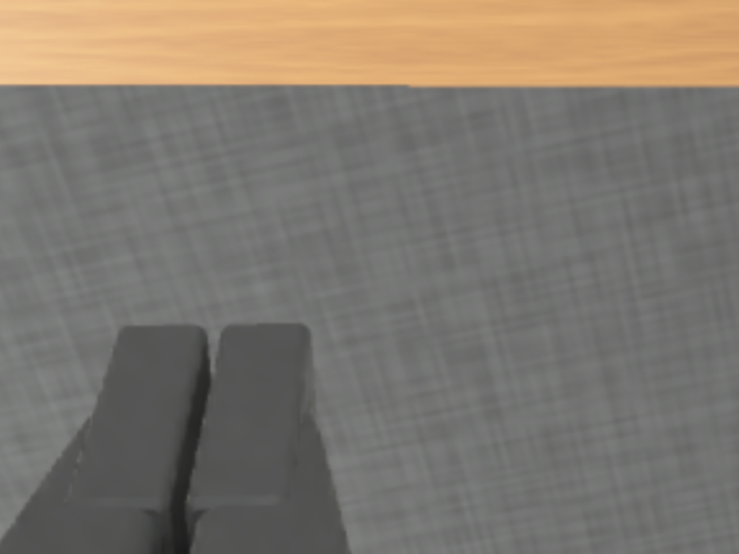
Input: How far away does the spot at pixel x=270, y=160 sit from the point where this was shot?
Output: Approx. 39.8 centimetres
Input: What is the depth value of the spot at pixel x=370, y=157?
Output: Approx. 39.7 centimetres
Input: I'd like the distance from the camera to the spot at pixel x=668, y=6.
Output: Approx. 37.3 centimetres
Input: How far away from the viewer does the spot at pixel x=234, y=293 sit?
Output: Approx. 41.8 centimetres
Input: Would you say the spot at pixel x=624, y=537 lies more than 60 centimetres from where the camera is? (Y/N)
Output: N
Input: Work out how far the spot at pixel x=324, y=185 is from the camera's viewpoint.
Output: Approx. 40.1 centimetres
